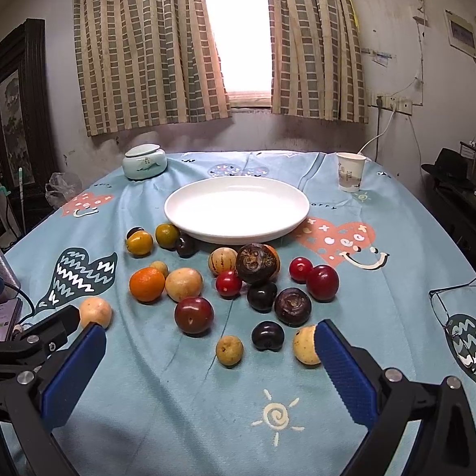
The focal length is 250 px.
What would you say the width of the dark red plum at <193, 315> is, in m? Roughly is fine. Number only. 0.04
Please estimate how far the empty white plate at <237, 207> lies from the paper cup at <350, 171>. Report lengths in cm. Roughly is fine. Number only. 28
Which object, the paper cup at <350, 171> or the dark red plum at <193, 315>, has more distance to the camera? paper cup
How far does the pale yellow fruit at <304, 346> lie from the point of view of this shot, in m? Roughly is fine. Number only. 0.20
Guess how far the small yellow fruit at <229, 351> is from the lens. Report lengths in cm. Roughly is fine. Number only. 21
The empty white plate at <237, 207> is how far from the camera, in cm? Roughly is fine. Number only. 48
